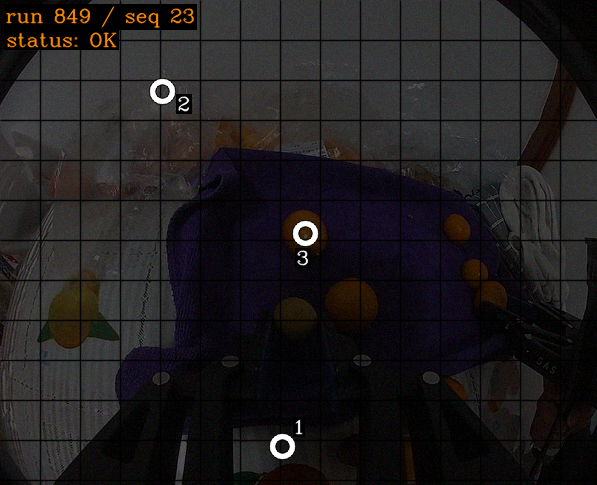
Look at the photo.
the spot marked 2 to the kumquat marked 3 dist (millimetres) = 201
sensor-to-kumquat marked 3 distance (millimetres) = 158
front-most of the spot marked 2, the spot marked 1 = spot marked 1
